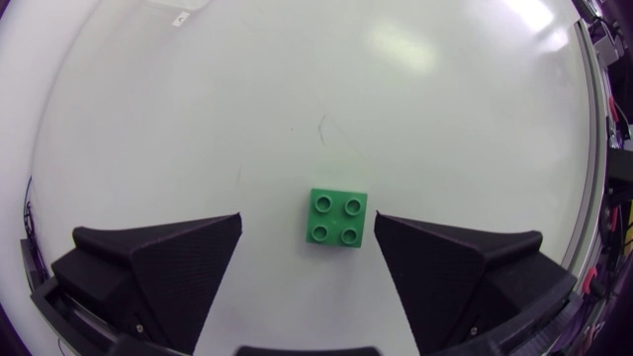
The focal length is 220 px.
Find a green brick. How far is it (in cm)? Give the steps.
Location: (336, 215)
Edge pixels: (309, 215), (364, 220)
Size in the image = sqrt((364 - 309)**2 + (220 - 215)**2) = 55 px
Physical size ~ 3.2 cm
Depth = focal length * physical size / size in the image = 220 * 3.2 / 55 = 12.8 cm
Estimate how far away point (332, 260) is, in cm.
13.7
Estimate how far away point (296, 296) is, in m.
0.137
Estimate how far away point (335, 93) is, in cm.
14.8
